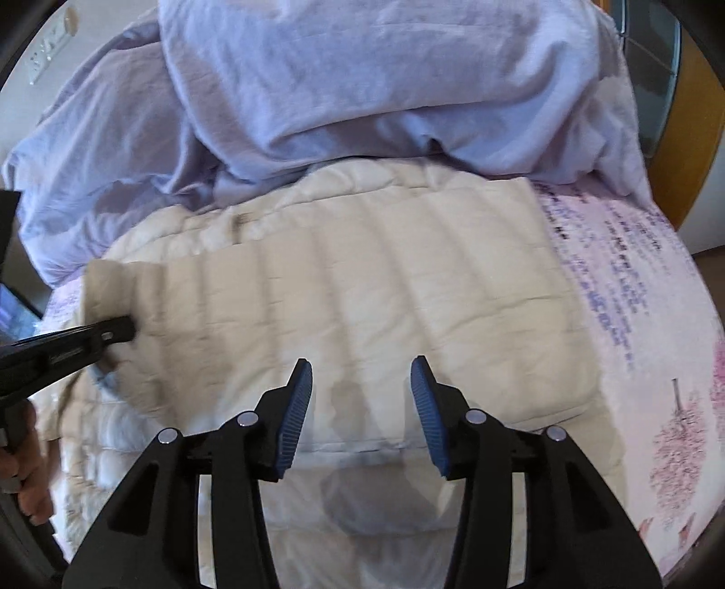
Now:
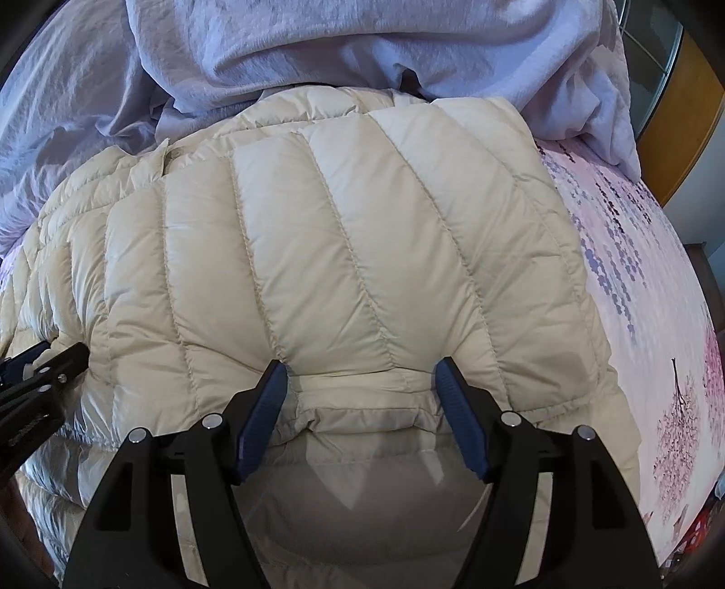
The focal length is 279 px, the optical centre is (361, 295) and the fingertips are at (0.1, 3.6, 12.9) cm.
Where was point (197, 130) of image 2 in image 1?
[255, 196]
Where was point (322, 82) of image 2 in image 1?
[362, 154]
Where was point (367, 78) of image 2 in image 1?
[400, 147]
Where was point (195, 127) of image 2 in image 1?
[253, 193]
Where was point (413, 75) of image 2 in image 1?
[439, 142]
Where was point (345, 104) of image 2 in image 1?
[385, 178]
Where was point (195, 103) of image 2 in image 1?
[252, 173]
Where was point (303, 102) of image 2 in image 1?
[350, 177]
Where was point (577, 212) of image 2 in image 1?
[583, 256]
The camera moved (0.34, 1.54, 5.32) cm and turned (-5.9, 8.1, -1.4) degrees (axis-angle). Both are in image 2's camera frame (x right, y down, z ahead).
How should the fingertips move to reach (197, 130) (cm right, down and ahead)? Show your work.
Match in image 1: (255, 196)
Lens distortion: too large to triangulate
Estimated depth: about 19.8 cm
Right of the camera: about -15.7 cm
Down from the camera: about -15.8 cm
Offset = (right, down, depth) - fingertips = (-15.7, -15.8, 19.8) - (0.1, 3.6, 12.9) = (-15.8, -19.4, 6.9) cm
Is that point where the fingertips would close? no
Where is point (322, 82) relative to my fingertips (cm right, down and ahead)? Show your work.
Match in image 1: (362, 154)
Lens distortion: too large to triangulate
Estimated depth: about 18.8 cm
Right of the camera: about -3.4 cm
Down from the camera: about -18.4 cm
Offset = (right, down, depth) - fingertips = (-3.4, -18.4, 18.8) - (0.1, 3.6, 12.9) = (-3.5, -22.0, 5.9) cm
Is that point where the fingertips would close? no
